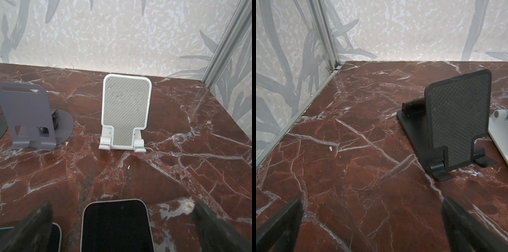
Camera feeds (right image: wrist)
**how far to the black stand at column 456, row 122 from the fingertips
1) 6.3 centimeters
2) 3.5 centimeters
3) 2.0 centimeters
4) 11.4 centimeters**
4

